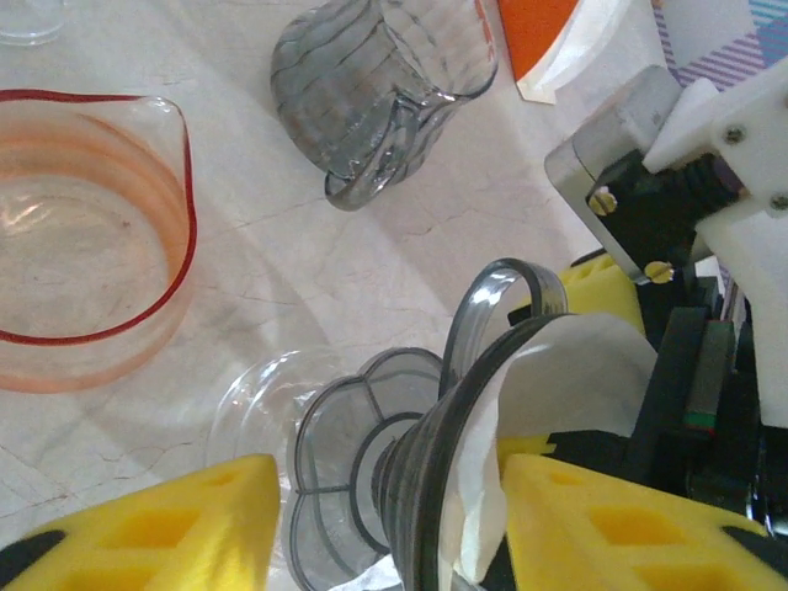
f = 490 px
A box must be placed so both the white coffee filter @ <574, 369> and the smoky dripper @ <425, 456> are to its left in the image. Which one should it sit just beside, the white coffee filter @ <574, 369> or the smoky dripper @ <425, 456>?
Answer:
the white coffee filter
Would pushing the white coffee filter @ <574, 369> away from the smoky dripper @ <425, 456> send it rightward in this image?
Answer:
yes
